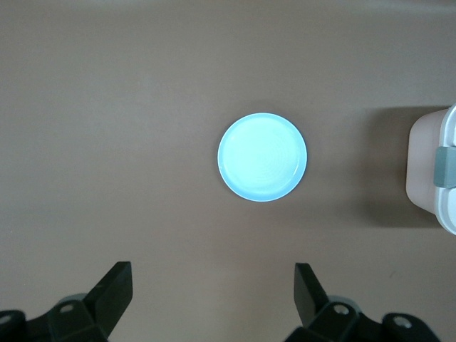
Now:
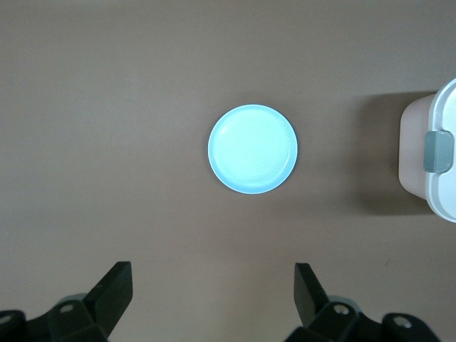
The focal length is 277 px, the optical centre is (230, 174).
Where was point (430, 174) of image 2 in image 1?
[440, 189]
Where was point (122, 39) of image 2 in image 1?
[136, 44]
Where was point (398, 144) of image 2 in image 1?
[406, 158]
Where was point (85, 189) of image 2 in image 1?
[92, 190]
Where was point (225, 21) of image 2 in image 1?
[239, 30]
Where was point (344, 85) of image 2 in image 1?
[355, 97]
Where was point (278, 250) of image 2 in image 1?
[284, 258]
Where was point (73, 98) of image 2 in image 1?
[85, 100]
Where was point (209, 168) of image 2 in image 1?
[218, 174]
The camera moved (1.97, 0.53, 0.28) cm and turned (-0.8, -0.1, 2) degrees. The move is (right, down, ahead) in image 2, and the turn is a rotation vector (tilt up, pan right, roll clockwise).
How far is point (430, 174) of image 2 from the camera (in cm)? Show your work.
Same point in image 1: (440, 189)
Lens distortion: small
Without the rotation = (440, 189) rotated by (0.8, 0.1, -2) degrees = (441, 178)
Disparity in x = 441 − 430 = 11 px
Pixels from centre = 441 − 230 = 211 px
Depth = (focal length × move right − pixels from centre × move ahead) ÷ disparity = (277 × 1.97 − 211 × 0.28) ÷ 11 = (545.69 − 59.08) ÷ 11 = 486.61 ÷ 11 = 44.2 cm
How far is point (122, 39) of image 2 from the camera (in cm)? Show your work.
Same point in image 1: (136, 44)
Lens distortion: small
Without the rotation = (136, 44) rotated by (0.8, 0.1, -2) degrees = (131, 43)
Disparity in x = 131 − 122 = 9 px, too small to triangulate
Estimated depth ≈ 57.5 cm
